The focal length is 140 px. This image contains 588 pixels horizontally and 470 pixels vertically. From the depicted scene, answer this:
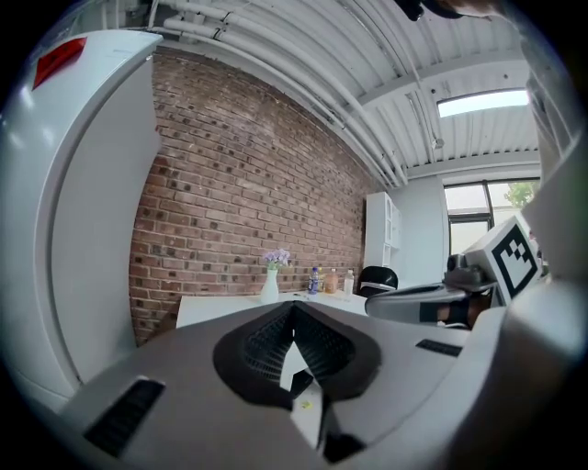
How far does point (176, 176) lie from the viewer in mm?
593

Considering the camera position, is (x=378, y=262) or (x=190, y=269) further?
(x=378, y=262)

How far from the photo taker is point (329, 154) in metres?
1.38

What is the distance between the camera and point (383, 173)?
211.0 centimetres

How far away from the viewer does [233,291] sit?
2.539 ft

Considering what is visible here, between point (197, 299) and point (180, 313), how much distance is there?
0.565 ft

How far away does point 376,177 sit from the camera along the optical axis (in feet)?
7.44

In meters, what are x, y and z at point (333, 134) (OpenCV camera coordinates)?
(0.495, -1.242, 1.482)

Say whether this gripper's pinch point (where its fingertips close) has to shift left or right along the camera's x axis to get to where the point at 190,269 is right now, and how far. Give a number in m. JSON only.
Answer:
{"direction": "left", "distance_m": 0.564}

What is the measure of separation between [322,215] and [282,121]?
3.032 feet

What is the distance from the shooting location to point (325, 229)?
1292 millimetres

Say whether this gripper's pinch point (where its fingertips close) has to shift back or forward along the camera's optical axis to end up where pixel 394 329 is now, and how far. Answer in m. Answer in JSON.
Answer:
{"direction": "back", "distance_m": 0.057}

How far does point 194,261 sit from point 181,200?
0.33 metres

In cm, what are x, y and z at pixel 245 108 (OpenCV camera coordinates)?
(-36.9, -95.8, 81.6)

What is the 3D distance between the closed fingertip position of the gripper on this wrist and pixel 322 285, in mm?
1102

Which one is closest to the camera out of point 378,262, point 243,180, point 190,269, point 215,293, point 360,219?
point 190,269

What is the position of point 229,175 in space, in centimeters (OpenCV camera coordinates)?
(-39.9, -35.9, 77.4)

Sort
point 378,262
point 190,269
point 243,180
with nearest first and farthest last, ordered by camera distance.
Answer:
1. point 190,269
2. point 243,180
3. point 378,262

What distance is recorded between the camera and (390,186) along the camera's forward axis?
2465 millimetres

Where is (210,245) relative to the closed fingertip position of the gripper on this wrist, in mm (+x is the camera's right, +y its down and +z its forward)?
(-472, 12, 598)

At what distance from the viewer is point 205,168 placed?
686 mm

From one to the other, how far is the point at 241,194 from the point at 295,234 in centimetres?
49.3

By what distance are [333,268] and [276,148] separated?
121.1cm

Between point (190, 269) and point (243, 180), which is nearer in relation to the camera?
point (190, 269)

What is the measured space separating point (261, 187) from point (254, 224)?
0.843 ft

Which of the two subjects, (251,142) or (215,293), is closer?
(215,293)

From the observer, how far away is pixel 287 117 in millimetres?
1050
